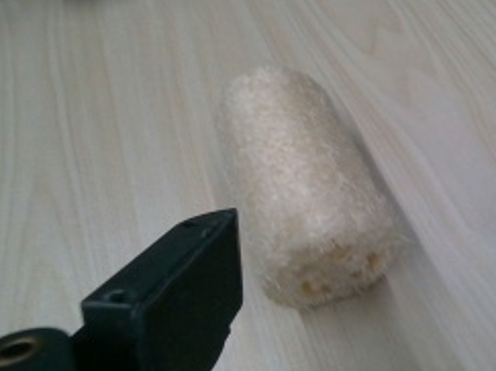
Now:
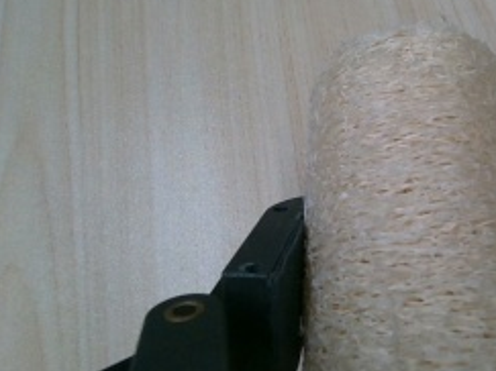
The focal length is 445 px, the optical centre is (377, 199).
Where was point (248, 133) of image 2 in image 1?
[192, 156]
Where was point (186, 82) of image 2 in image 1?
[147, 135]
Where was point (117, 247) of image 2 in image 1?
[113, 237]
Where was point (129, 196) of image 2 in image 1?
[117, 206]
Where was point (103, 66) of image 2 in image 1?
[89, 135]
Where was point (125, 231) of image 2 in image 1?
[117, 227]
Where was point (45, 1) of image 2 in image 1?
[43, 104]
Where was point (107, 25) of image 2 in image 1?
[88, 111]
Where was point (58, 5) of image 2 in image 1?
[52, 105]
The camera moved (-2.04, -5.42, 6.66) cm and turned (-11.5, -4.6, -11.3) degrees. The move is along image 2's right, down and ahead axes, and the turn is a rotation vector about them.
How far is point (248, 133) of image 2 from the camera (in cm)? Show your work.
Same point in image 1: (192, 156)
Lens distortion: small
With the camera's turn undone = (192, 156) rotated by (11.5, 4.6, 11.3) degrees = (246, 33)
Disparity in y = 33 − 133 = -100 px
Pixels from centre = 33 − 199 = -166 px
Depth = (focal length × move down − pixels from centre × move ahead) / disparity = (445 × (-5.42) − (-166) × 6.66) / (-100) = (-2411.9 − (-1105.56)) / (-100) = -1306.34 / (-100) = 13.1 cm
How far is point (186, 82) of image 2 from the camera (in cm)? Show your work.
Same point in image 1: (147, 135)
Lens distortion: small
With the camera's turn undone = (147, 135) rotated by (11.5, 4.6, 11.3) degrees = (204, 2)
Disparity in y = 2 − 82 = -80 px
Pixels from centre = 2 − 199 = -197 px
Depth = (focal length × move down − pixels from centre × move ahead) / disparity = (445 × (-5.42) − (-197) × 6.66) / (-80) = (-2411.9 − (-1312.02)) / (-80) = -1099.88 / (-80) = 13.7 cm
